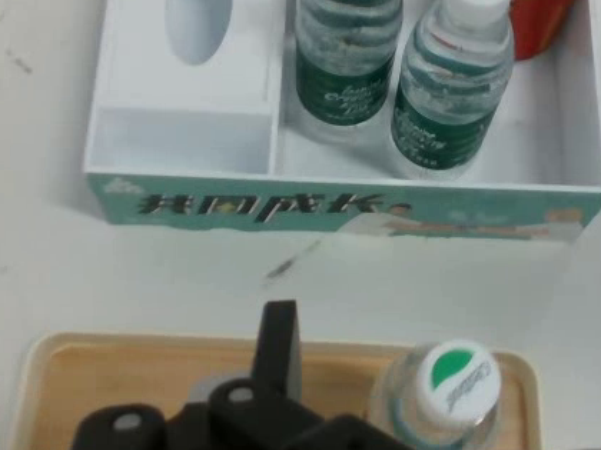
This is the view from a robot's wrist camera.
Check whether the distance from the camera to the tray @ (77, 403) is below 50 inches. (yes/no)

yes

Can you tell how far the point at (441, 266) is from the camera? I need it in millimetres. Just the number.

549

